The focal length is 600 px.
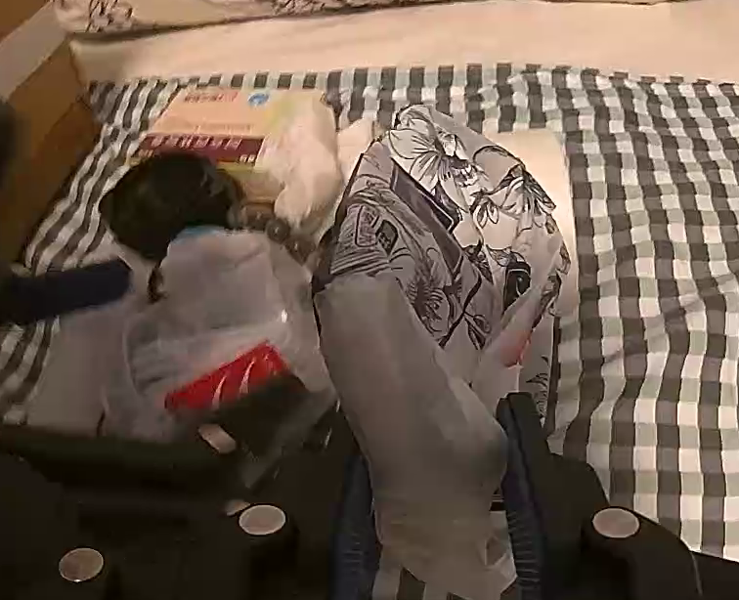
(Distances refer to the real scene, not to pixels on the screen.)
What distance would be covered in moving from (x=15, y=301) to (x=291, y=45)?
323mm

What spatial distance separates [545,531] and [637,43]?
1.331 feet

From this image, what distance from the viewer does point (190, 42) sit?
0.460 metres

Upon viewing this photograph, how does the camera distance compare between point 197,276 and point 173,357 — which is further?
point 197,276

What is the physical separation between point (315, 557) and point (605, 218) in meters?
0.249

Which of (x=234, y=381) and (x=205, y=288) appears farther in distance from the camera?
(x=205, y=288)

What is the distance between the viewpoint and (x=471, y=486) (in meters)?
0.111

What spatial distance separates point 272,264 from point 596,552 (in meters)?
0.210

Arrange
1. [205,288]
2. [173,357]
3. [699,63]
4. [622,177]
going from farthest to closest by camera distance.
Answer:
[699,63] → [622,177] → [205,288] → [173,357]

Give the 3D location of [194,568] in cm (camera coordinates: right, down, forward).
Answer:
(-2.3, 3.4, 6.9)

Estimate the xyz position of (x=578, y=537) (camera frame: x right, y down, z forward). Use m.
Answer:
(0.027, 0.033, 0.074)

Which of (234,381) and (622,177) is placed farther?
(622,177)

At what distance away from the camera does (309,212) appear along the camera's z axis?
0.263 metres

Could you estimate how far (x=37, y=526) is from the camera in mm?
104

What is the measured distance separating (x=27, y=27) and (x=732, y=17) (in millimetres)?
517

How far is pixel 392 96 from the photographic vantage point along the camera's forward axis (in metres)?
0.361

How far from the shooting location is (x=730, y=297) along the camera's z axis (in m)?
0.229

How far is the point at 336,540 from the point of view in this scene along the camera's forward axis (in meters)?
0.079

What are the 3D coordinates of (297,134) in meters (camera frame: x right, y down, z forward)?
(-0.033, -0.074, 0.264)

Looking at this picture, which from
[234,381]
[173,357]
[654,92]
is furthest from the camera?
[654,92]

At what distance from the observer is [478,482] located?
0.363 ft

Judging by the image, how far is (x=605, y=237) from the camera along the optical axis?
27.4cm

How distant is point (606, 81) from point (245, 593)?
351mm
